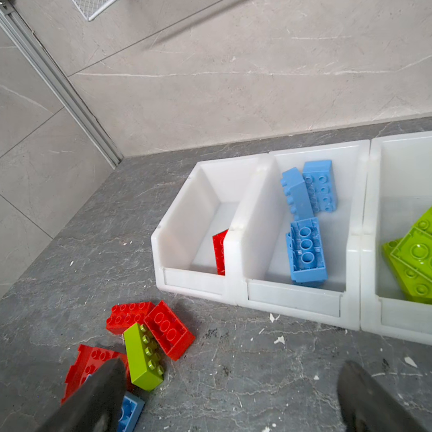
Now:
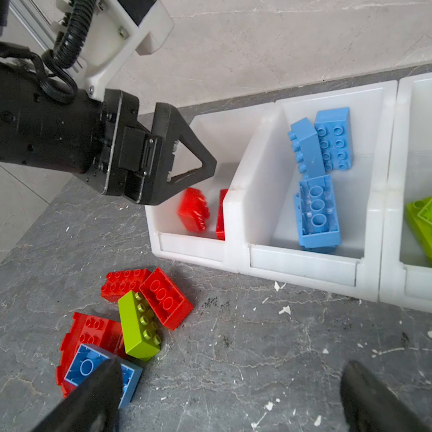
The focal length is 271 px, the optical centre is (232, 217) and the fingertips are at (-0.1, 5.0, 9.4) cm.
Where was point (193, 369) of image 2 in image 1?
[195, 398]
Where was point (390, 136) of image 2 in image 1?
[364, 188]
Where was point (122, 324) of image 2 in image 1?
[128, 355]
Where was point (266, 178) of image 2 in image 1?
[261, 219]
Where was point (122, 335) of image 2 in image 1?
[128, 366]
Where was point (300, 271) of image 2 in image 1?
[292, 304]
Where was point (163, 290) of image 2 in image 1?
[167, 322]
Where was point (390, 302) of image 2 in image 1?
[371, 331]
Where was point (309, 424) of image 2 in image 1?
out of view
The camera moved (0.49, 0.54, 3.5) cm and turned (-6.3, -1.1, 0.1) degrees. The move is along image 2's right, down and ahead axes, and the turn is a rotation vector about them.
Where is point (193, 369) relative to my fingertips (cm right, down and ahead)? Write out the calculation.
Match in image 1: (195, 398)
Lens distortion: small, but non-square pixels can throw off triangulation
Depth by eye ≈ 25.5 cm
Right of the camera ≈ -3.6 cm
Down from the camera ≈ 13.5 cm
Offset = (right, down, depth) - fingertips = (-3.6, 13.5, 25.5) - (-0.1, 5.0, 9.4) = (-3.5, 8.5, 16.1) cm
Between the fingers? no
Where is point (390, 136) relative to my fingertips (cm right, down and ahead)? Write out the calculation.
Match in image 1: (364, 188)
Lens distortion: small, but non-square pixels can throw off triangulation
Depth by eye ≈ 21.1 cm
Right of the camera ≈ 12.4 cm
Down from the camera ≈ -5.9 cm
Offset = (right, down, depth) - fingertips = (12.4, -5.9, 21.1) - (-0.1, 5.0, 9.4) = (12.5, -10.9, 11.7) cm
Between the fingers? no
